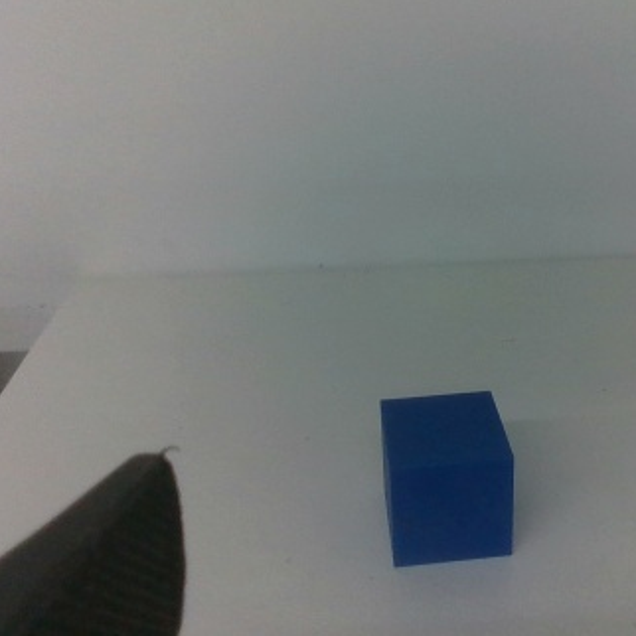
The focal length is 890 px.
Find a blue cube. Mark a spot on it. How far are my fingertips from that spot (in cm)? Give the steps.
Where the fingertips would meet: pixel (460, 499), depth ≈ 11.9 cm
Blue cube: pixel (447, 447), depth ≈ 35.9 cm
Ahead = object depth − fingertip depth = 35.9 − 11.9 = 24.0 cm
Right of the fingertips ≈ 0.2 cm
Down from the fingertips ≈ 3.7 cm
Distance = √(ahead² + right² + down²) = √(24.0² + 0.2² + 3.7²) = 24.3 cm
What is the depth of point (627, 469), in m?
0.427
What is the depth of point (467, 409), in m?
0.383
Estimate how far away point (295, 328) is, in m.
0.561
